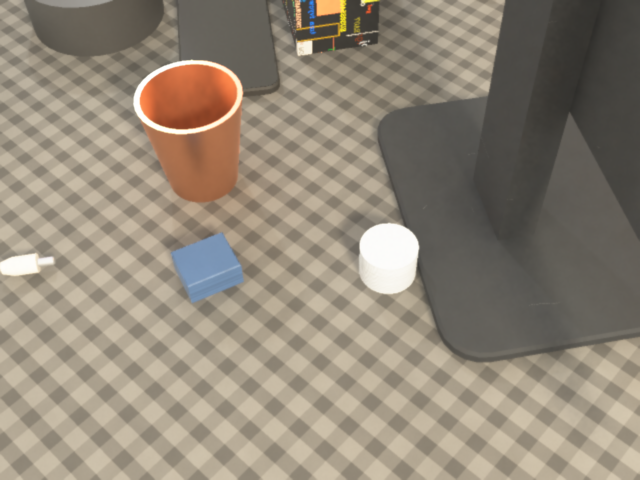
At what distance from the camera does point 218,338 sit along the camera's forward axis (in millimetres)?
510

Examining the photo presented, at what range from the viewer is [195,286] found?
0.52 metres

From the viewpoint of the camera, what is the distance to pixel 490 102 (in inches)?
20.15

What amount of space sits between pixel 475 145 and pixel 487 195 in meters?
0.06

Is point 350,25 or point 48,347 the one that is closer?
point 48,347

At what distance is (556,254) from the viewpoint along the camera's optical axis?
0.53 m

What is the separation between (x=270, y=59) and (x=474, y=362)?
305 millimetres

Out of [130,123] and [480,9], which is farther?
[480,9]

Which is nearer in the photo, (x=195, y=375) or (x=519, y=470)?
(x=519, y=470)

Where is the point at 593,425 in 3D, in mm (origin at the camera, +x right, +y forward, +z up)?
(155, 468, -105)

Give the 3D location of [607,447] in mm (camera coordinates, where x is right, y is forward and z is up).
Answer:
(160, 460, -115)

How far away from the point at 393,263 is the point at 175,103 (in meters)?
0.19

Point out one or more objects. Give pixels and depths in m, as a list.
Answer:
- block (207,267): 0.520 m
- plug (25,264): 0.535 m

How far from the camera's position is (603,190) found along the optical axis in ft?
1.85

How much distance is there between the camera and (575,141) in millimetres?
595

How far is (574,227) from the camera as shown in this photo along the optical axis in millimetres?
546

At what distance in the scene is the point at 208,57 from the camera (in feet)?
2.18

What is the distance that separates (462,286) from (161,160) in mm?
215
